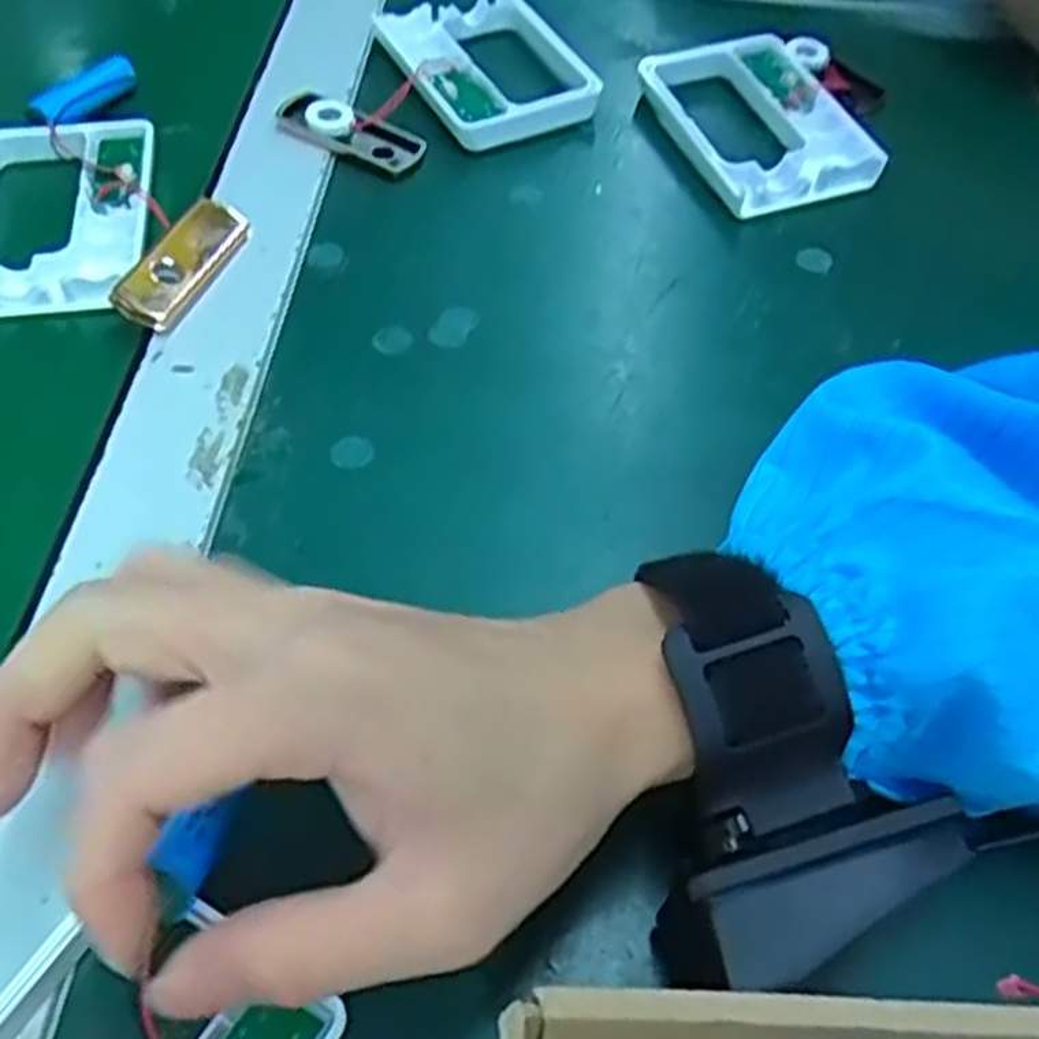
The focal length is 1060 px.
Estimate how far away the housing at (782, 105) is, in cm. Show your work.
Endpoints: (639, 63), (886, 162)
Real span ≈ 11.1 cm
Span in pixels = √((886 - 639)² + (162 - 63)²) = 266 px
Distance from the camera = focal length × real span / span in pixels = 1060 × 11.1 / 266 = 44.2 cm
